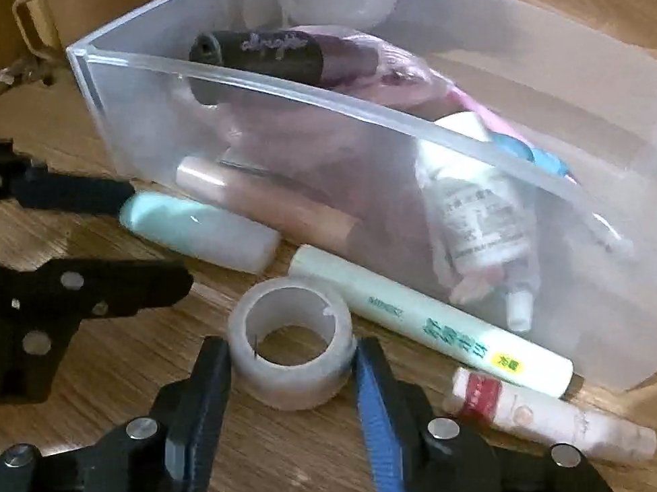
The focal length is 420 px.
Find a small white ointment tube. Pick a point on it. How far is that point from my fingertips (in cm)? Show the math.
Where the fingertips would meet: pixel (292, 362), depth: about 12.9 cm
Small white ointment tube: pixel (410, 313), depth: about 13.0 cm
Ahead = object depth - fingertip depth = 13.0 - 12.9 = 0.1 cm
Right of the fingertips: about 3.8 cm
Down from the fingertips: about -1.5 cm
Distance = sqrt(ahead^2 + right^2 + down^2) = sqrt(0.1^2 + 3.8^2 + (-1.5)^2) = 4.1 cm
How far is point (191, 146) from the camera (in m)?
0.152
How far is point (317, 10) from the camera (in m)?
0.243
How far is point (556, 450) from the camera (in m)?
0.065
